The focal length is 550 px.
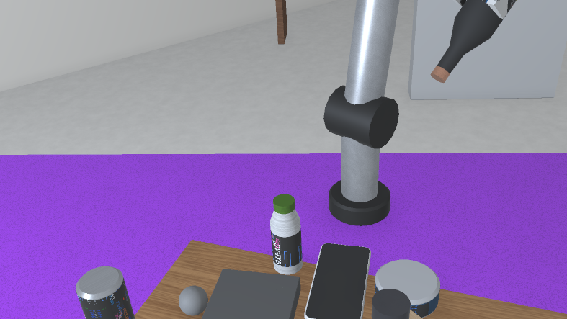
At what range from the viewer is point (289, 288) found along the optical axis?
740mm

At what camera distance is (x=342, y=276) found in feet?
2.56

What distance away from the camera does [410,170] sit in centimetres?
102.5

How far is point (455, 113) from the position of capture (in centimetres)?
276.1

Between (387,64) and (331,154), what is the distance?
1.077 ft

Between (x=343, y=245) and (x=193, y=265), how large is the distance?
0.757ft

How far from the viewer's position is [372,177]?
868 mm

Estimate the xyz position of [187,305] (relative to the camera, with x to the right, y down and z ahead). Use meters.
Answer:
(-0.127, 0.193, 0.719)

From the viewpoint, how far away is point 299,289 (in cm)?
75.9

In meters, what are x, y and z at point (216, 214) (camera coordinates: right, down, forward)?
(-0.115, 0.095, 0.938)

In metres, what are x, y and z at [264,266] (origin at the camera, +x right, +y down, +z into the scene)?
(-0.029, 0.161, 0.818)

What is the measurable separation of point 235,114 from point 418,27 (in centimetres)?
101.6

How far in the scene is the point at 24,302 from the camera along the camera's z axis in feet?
2.56

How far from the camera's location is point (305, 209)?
93.8cm

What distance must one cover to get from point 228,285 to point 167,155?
44.6 cm

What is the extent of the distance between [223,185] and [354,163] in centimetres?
27.7

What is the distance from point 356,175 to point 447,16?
2.06m

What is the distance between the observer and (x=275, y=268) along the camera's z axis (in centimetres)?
80.8
